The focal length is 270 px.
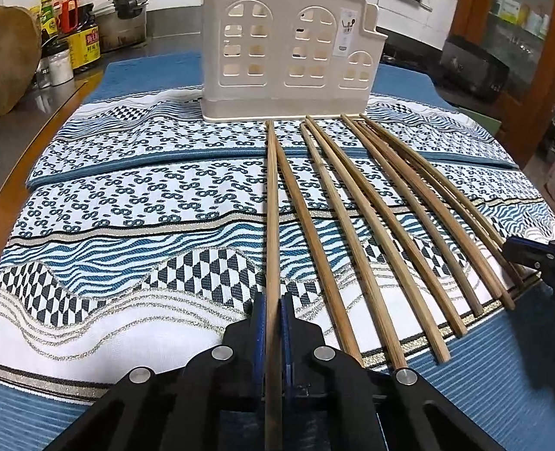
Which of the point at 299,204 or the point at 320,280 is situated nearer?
the point at 320,280

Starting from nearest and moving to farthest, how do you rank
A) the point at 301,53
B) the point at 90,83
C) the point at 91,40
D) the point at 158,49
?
1. the point at 301,53
2. the point at 90,83
3. the point at 91,40
4. the point at 158,49

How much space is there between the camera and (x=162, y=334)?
113mm

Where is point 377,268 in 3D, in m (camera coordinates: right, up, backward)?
(0.061, -0.026, -0.154)

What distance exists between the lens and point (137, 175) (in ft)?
0.602

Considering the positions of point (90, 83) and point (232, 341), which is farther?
point (90, 83)

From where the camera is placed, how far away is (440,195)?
0.212 m

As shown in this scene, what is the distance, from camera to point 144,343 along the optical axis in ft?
0.354

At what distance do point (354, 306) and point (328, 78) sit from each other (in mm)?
218

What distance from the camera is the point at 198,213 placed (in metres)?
0.166

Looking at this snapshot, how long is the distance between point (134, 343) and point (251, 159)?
0.519 feet

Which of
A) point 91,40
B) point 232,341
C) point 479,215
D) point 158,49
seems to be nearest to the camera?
point 232,341

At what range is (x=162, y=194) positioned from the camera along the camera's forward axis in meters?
0.173

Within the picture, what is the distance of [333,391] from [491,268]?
0.182 metres

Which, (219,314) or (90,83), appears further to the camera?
(90,83)

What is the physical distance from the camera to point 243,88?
0.225m

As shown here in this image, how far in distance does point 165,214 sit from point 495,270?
256 millimetres

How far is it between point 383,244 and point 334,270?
39 mm

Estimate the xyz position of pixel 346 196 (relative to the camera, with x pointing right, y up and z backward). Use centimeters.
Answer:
(5.2, 2.2, -19.4)

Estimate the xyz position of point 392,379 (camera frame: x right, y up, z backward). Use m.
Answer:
(0.032, -0.042, -0.059)

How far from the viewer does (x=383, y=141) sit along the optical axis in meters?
0.246

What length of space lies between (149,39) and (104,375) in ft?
3.395

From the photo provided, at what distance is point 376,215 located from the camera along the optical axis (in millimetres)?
182
